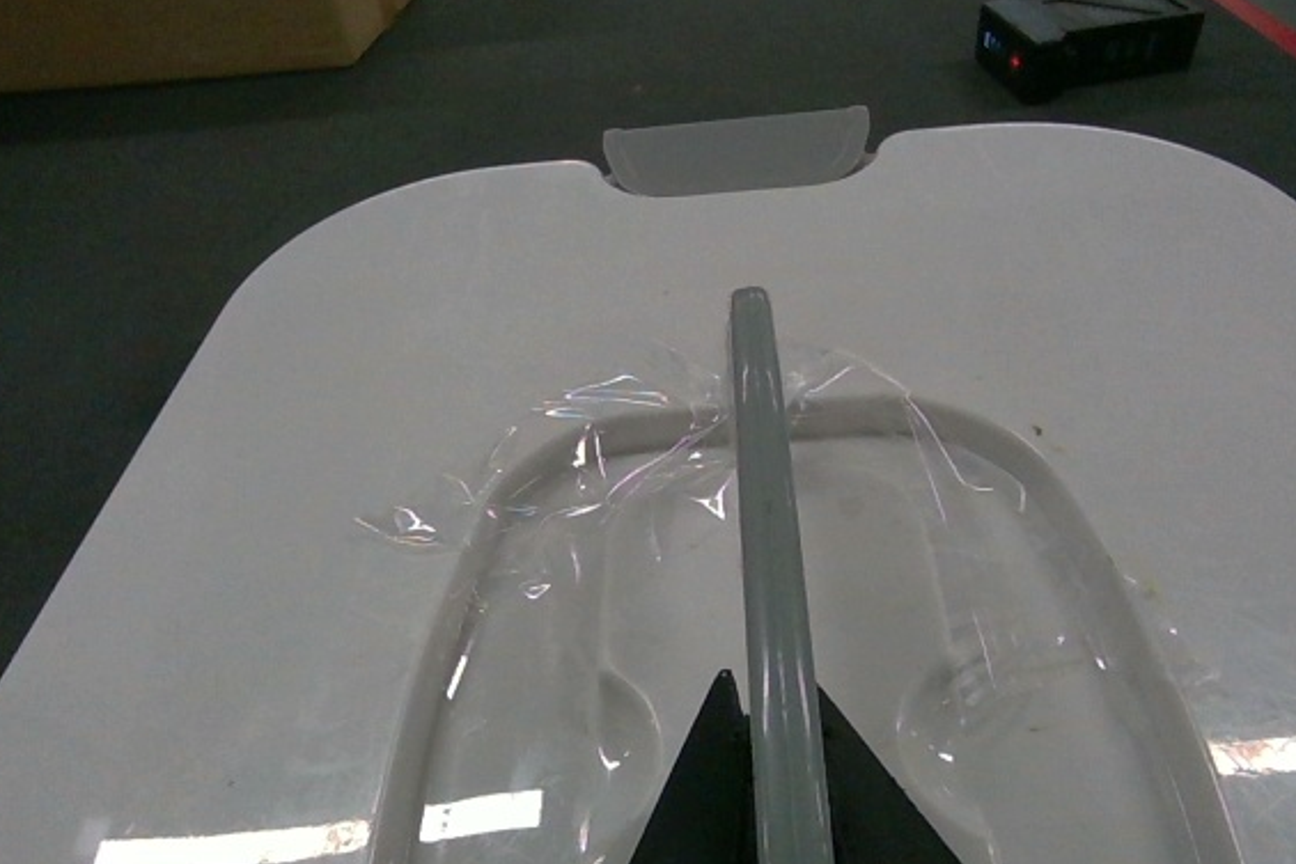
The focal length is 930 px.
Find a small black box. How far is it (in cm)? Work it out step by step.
Location: (1054, 44)
Endpoints: (976, 54), (1197, 35)
Size in pixels = sqrt((1197 - 976)^2 + (54 - 35)^2) = 222 px
Real size: about 15.9 cm
Depth = focal length * real size / size in pixels = 930 * 15.9 / 222 = 66.6 cm
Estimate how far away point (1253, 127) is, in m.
0.620
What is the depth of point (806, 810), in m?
0.072
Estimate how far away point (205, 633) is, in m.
0.136
